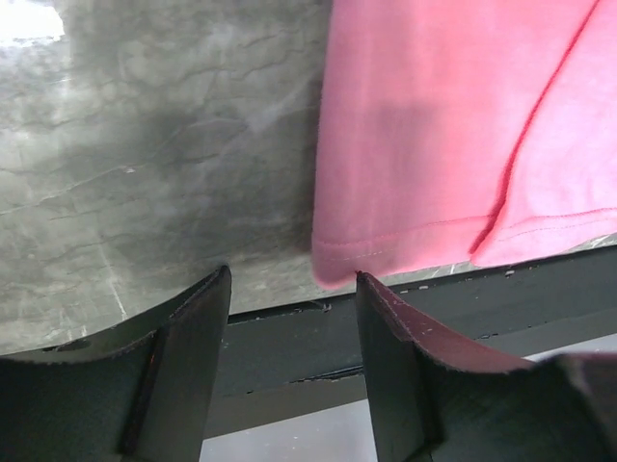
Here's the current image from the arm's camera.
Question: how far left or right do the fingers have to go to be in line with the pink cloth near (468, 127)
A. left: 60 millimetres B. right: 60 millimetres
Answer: B

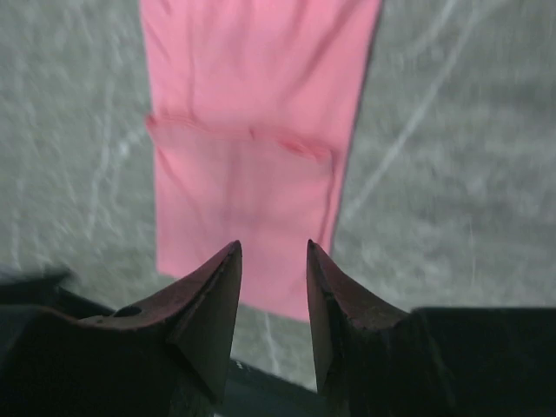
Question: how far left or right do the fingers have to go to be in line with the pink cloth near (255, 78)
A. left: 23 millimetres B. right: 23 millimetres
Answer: A

